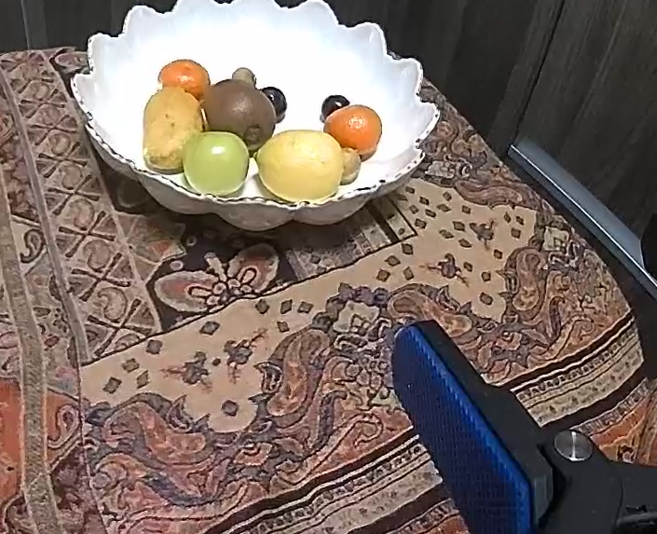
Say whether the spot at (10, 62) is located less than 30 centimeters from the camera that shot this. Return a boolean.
false

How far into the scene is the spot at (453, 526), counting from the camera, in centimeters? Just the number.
29.7

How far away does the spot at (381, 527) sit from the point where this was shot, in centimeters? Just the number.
29.2

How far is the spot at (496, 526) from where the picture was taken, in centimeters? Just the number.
8.1

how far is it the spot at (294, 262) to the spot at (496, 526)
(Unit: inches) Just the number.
12.9

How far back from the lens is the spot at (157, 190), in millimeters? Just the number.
344

